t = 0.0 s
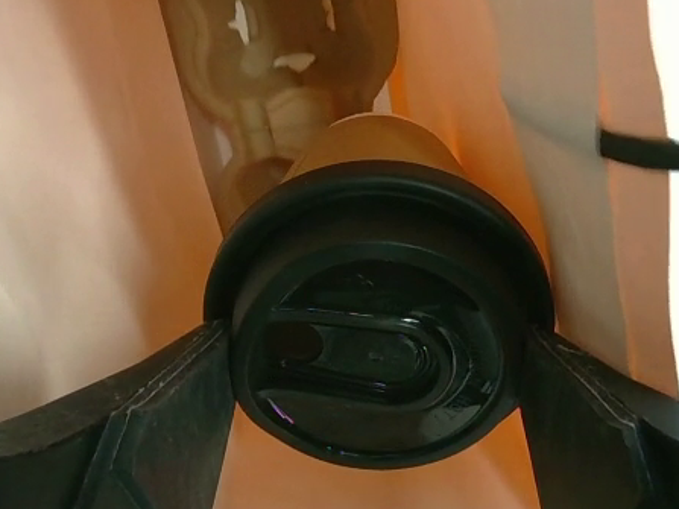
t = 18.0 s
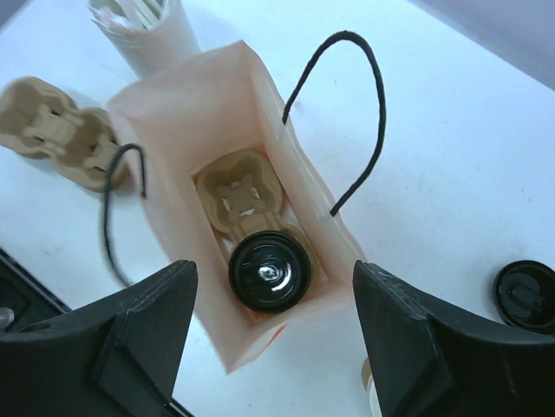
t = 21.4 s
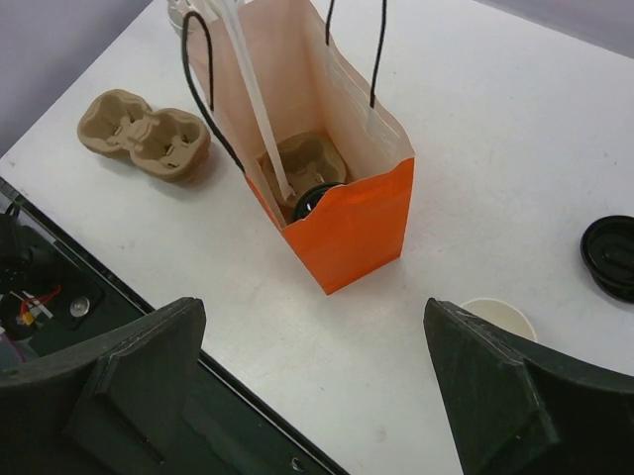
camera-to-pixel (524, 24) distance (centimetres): 61.2
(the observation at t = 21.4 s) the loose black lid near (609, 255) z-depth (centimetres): 46.1
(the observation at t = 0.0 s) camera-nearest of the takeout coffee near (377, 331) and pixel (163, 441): pixel (163, 441)
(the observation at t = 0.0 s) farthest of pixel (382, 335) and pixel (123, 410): pixel (382, 335)
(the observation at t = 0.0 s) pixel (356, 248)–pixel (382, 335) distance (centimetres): 2.4
